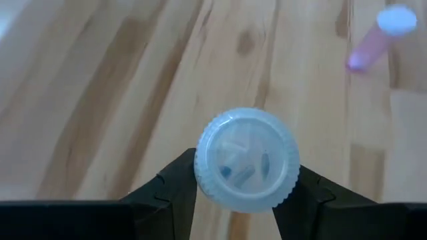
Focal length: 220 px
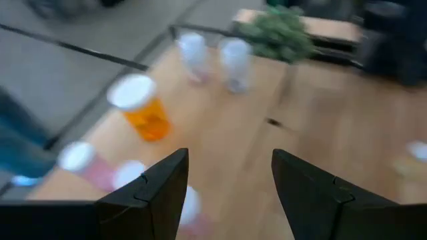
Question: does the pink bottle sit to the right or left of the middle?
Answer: left

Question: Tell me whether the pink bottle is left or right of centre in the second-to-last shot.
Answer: right

